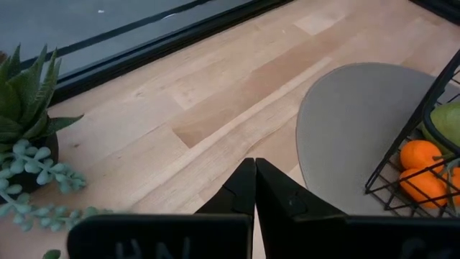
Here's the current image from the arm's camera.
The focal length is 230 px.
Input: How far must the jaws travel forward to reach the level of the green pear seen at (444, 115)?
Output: Roughly 17 centimeters
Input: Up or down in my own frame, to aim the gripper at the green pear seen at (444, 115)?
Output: Down
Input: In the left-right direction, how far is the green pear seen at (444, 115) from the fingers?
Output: 25 centimeters right
